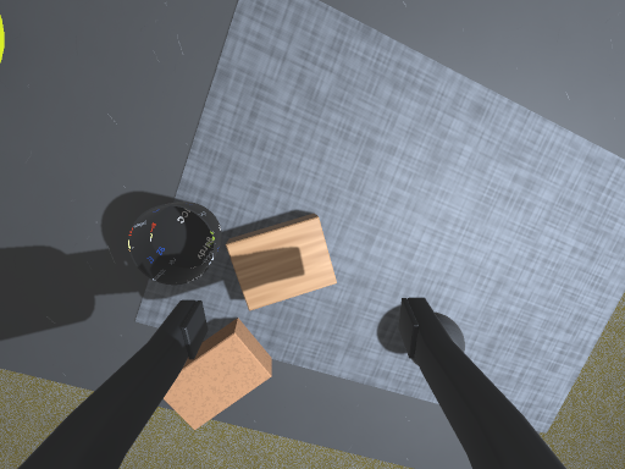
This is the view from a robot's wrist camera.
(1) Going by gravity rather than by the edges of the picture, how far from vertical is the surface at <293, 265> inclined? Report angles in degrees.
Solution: 90
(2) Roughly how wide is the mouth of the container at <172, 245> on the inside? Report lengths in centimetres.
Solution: 4.9
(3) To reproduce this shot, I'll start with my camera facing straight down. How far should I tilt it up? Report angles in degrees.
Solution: 13
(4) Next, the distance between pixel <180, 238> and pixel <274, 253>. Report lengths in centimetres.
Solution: 6.8
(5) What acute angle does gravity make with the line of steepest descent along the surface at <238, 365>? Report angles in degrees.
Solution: 90
